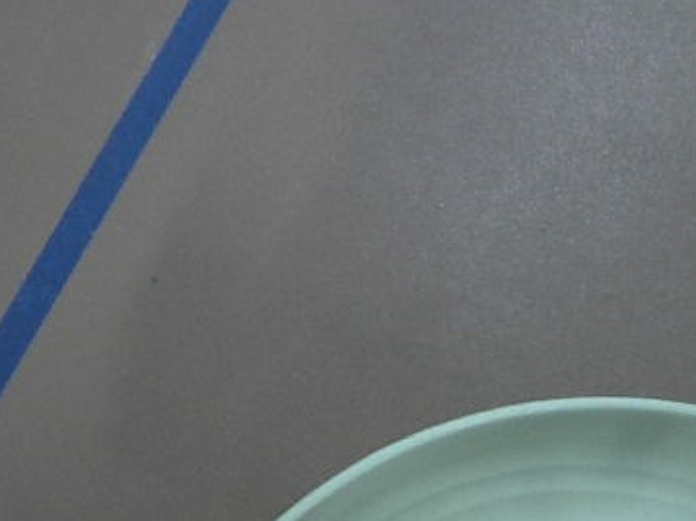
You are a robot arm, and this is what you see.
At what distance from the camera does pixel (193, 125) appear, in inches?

9.6 inches

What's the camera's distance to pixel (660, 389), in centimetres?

23.8 centimetres

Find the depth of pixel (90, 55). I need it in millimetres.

245 millimetres

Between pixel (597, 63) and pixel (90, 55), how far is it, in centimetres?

13.9 centimetres

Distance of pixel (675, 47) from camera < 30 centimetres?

yep

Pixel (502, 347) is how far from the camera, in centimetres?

23.7 centimetres

